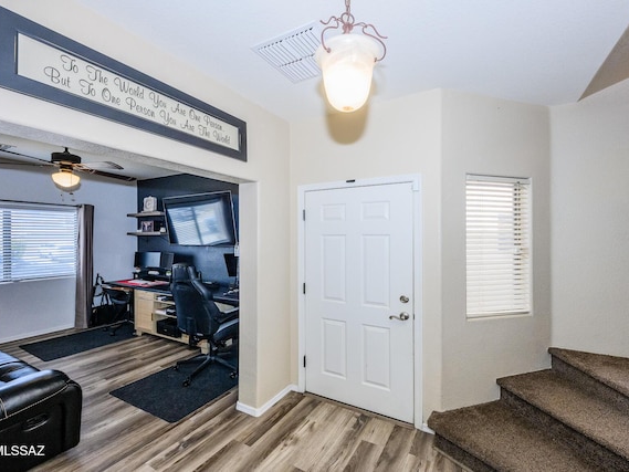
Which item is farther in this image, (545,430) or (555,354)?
(555,354)

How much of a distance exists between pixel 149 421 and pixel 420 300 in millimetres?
2360

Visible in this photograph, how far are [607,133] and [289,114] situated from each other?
254 centimetres

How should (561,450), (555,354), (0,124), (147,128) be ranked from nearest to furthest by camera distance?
(0,124) → (147,128) → (561,450) → (555,354)

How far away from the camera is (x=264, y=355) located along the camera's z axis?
265 cm

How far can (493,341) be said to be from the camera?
2.48 metres

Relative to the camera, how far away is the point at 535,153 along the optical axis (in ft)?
8.57

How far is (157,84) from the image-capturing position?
1.72m

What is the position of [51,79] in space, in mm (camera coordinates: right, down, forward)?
(-1118, -666, 1263)

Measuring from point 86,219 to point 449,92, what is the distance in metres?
5.34

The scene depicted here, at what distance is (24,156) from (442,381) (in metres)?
5.10

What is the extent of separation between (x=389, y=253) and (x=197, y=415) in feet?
6.85

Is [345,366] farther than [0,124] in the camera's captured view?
Yes

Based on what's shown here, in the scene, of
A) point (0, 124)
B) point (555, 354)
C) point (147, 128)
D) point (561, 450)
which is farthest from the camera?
point (555, 354)

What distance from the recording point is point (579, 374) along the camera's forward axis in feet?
7.81

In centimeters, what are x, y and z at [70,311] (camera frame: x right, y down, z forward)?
(-395, 121, 481)

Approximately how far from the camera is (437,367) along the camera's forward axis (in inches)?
92.9

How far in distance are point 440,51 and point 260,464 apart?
2.83 metres

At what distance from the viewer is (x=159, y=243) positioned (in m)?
5.29

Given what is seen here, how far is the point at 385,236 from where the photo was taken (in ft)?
8.31

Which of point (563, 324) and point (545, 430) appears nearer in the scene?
point (545, 430)

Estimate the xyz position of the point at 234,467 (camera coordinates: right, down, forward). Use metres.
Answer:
(-0.52, 1.50, 1.99)

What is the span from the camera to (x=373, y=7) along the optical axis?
148 centimetres
